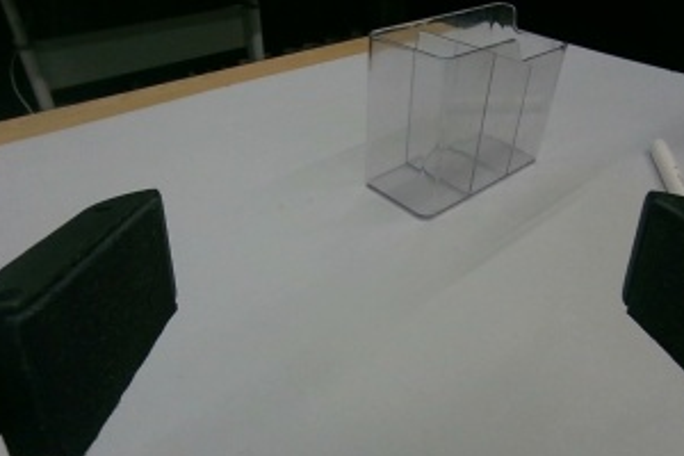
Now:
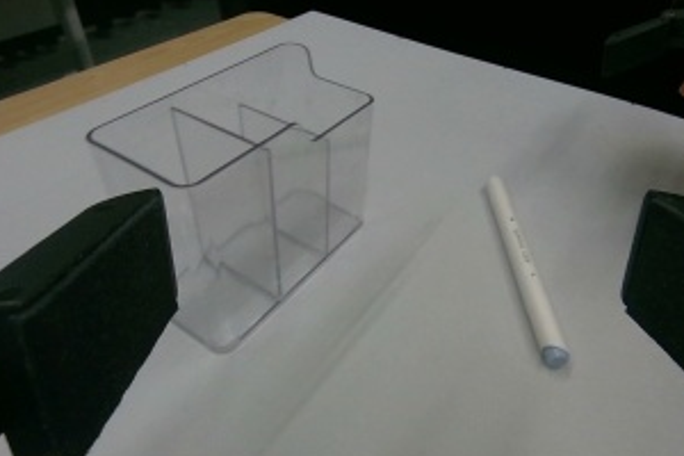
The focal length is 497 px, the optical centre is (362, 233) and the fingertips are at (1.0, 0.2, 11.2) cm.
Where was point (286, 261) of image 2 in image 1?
[477, 171]
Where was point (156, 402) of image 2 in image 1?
[373, 241]
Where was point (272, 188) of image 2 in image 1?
[489, 86]
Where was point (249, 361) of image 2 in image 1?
[444, 228]
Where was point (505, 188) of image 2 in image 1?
[668, 147]
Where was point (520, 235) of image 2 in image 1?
[683, 178]
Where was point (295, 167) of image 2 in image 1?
[506, 78]
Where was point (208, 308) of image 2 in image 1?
[413, 192]
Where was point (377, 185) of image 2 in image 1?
[547, 140]
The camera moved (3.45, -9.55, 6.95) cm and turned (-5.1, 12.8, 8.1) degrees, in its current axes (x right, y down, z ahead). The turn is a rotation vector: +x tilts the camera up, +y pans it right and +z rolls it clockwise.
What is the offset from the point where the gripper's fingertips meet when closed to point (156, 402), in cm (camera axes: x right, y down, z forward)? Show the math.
Same point in image 1: (373, 241)
Lens distortion: small
Without the rotation = (373, 241) rotated by (5.1, -12.8, -8.1) degrees = (259, 203)
Shift in y = 203 − 402 = -199 px
Pixels from centre = 203 − 233 = -30 px
Depth = (focal length × move down − pixels from centre × move ahead) / shift = (497 × (-9.55) − (-30) × 6.95) / (-199) = (-4746.35 − (-208.5)) / (-199) = -4537.85 / (-199) = 22.8 cm
Right of the camera ≈ -9.6 cm
Down from the camera ≈ 7.8 cm
Offset = (right, down, depth) − fingertips = (-9.6, 7.8, 22.8) − (1.0, 0.2, 11.2) = (-10.6, 7.6, 11.6) cm
Between the fingers? no
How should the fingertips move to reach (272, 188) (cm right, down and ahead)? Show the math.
Same point in image 1: (489, 86)
Lens distortion: small
Without the rotation = (489, 86) rotated by (5.1, -12.8, -8.1) degrees = (353, 32)
Shift in y = 32 − 188 = -156 px
Pixels from centre = 32 − 233 = -201 px
Depth = (focal length × move down − pixels from centre × move ahead) / shift = (497 × (-9.55) − (-201) × 6.95) / (-156) = (-4746.35 − (-1396.95)) / (-156) = -3349.4 / (-156) = 21.5 cm
Right of the camera = (x − centre x) × depth / focal length = (272 − 362) × 21.5 / 497 = -3.9 cm
Down from the camera = (y − centre y) × depth / focal length = (188 − 233) × 21.5 / 497 = -1.9 cm
Offset = (right, down, depth) − fingertips = (-3.9, -1.9, 21.5) − (1.0, 0.2, 11.2) = (-4.9, -2.1, 10.3) cm
Between the fingers? no
